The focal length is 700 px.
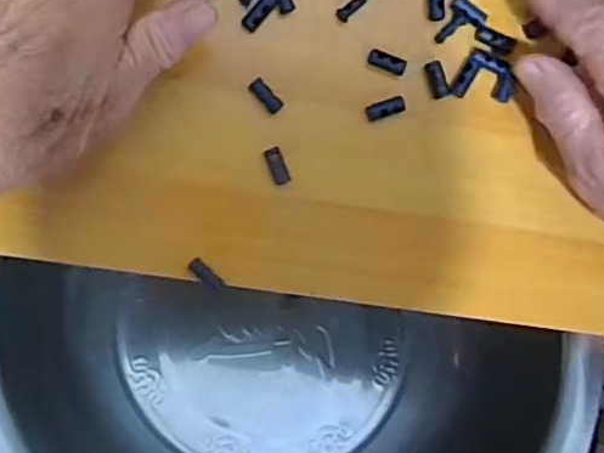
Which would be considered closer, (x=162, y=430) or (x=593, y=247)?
(x=593, y=247)

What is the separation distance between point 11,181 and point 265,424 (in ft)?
0.78

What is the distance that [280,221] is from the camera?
13.40 inches

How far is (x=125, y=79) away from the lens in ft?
0.92

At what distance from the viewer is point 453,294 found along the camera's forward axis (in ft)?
1.17

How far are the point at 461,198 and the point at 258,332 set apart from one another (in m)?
0.17

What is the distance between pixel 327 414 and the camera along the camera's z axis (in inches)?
17.39

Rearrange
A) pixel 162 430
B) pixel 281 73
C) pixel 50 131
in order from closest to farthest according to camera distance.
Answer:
pixel 50 131, pixel 281 73, pixel 162 430

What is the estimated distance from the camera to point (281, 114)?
0.34m

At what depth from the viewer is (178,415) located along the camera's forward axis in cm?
42.2

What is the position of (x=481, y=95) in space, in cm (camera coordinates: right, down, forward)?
(8.9, -6.5, 35.3)

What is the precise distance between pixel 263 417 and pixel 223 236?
0.500 ft

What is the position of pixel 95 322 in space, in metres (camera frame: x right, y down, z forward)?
(-0.126, 0.059, 0.420)

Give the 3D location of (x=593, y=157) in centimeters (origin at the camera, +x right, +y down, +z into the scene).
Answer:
(12.7, -3.0, 31.3)

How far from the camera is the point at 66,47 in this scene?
0.889ft

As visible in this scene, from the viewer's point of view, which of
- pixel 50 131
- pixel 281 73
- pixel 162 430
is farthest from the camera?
pixel 162 430

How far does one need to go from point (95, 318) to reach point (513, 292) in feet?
0.79

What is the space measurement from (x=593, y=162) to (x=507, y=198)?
53 millimetres

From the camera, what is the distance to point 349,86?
1.128 ft

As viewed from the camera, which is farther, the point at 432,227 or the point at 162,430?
the point at 162,430

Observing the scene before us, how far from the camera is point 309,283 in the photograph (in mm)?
345

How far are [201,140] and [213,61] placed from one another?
0.04 meters
